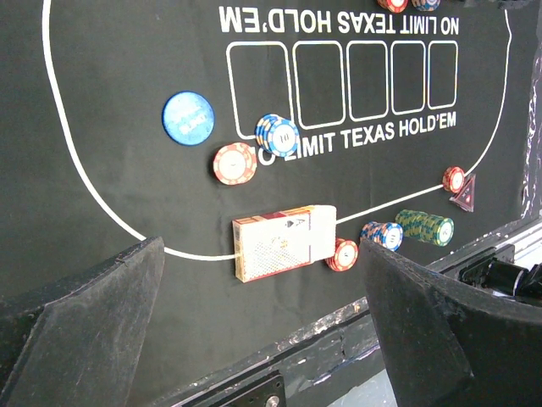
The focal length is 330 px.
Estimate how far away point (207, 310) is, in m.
0.363
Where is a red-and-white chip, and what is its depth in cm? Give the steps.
Pixel: (235, 161)
Edges: (235, 142), (235, 184)
Span in pixels = 184 - 142 = 42 px
Actual span ≈ 4.1 cm
Depth = focal length × actual span / span in pixels = 330 × 4.1 / 42 = 32.2 cm
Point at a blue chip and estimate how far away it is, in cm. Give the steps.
Pixel: (187, 114)
Edges: (169, 99), (207, 137)
Span in pixels = √((207 - 169)² + (137 - 99)²) = 54 px
Actual span ≈ 4.8 cm
Depth = focal length × actual span / span in pixels = 330 × 4.8 / 54 = 29.3 cm
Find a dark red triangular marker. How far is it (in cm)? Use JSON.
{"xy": [463, 198], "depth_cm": 57.2}
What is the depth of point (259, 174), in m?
0.364
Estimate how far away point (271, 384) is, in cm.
42.8
